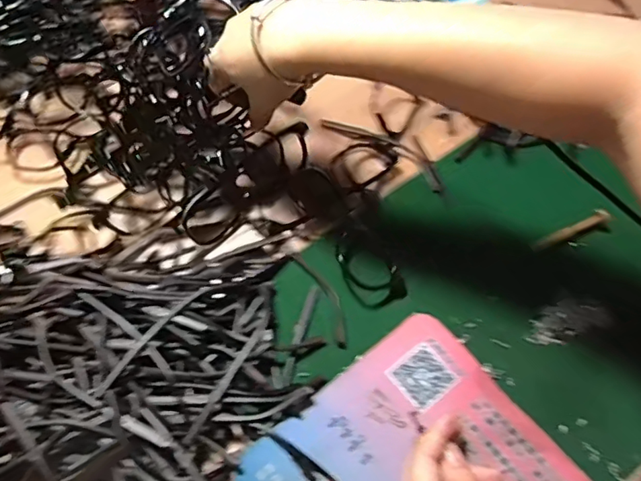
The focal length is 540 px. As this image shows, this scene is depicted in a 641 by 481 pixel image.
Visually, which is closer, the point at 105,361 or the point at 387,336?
the point at 105,361

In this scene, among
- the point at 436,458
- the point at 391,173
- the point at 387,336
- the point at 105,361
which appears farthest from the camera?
the point at 391,173

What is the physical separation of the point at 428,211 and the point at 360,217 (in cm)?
6.2

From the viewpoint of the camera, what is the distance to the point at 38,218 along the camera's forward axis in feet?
1.517

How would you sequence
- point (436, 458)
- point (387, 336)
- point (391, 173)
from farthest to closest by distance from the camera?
point (391, 173), point (387, 336), point (436, 458)

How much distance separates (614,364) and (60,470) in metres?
0.408

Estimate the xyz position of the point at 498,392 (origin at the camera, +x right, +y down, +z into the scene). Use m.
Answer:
(0.133, 0.113, 0.406)

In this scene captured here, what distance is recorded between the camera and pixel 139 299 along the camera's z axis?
39.8 cm

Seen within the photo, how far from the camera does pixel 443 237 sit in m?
0.470

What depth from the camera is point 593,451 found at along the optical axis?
0.395 meters

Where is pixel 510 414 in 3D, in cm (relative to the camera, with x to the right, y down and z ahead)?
(14.0, 12.8, 40.1)

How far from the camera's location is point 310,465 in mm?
376

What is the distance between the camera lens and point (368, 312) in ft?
1.428

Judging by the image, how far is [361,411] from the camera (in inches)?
15.78

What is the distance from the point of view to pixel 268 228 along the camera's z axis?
464mm

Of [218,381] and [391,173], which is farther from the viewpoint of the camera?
[391,173]

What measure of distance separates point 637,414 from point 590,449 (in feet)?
0.159

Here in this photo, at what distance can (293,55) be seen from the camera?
1.088 ft

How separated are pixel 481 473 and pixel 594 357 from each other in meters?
0.143

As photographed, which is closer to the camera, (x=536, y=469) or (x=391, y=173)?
(x=536, y=469)

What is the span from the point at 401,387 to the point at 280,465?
0.106 meters

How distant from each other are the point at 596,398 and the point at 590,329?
0.179 ft

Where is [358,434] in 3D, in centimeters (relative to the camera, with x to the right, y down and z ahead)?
(2.8, 14.0, 39.2)
